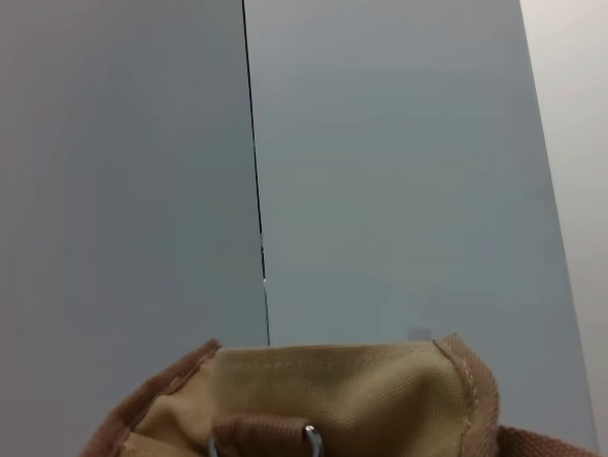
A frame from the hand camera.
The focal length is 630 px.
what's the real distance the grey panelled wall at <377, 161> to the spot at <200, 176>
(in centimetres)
24.3 centimetres.

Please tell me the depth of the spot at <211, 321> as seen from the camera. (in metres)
0.716 metres.

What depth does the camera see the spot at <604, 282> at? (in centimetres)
94.4 centimetres.

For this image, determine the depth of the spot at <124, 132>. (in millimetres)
636 millimetres.

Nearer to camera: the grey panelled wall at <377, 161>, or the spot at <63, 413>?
The spot at <63, 413>.

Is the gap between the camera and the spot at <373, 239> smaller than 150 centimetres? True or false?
True.

